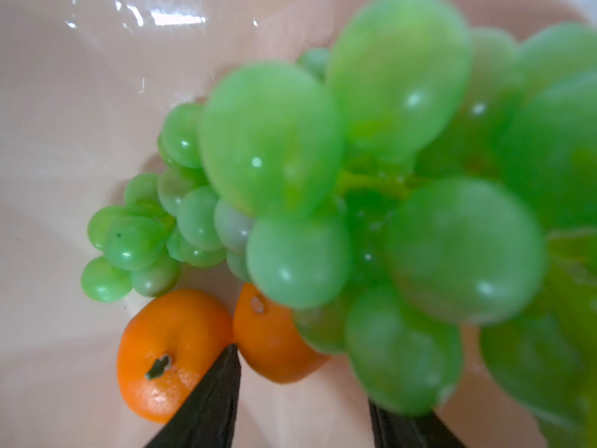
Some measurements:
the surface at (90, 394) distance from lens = 11 centimetres
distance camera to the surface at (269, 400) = 12 centimetres
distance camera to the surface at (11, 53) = 9 centimetres
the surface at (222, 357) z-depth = 9 centimetres
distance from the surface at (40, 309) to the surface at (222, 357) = 9 centimetres
